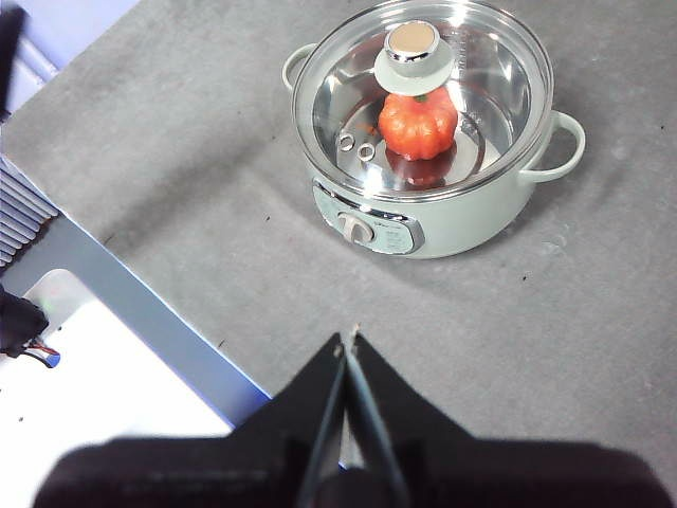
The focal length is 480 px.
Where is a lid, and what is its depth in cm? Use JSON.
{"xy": [415, 54], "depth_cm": 39.1}
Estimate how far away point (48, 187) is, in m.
0.664
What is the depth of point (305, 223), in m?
0.567
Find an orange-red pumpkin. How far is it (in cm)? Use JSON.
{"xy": [418, 124], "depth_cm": 46.6}
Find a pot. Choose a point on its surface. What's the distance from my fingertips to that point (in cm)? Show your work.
Where the fingertips would meet: at (346, 344), depth ≈ 13.4 cm
Pot: at (465, 227), depth ≈ 44.3 cm
Ahead = object depth − fingertip depth = 44.3 − 13.4 = 30.9 cm
Right of the fingertips ≈ 11.1 cm
Down from the fingertips ≈ -4.9 cm
Total distance = √(ahead² + right² + down²) = √(30.9² + 11.1² + (-4.9)²) = 33.2 cm
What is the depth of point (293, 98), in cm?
47.2
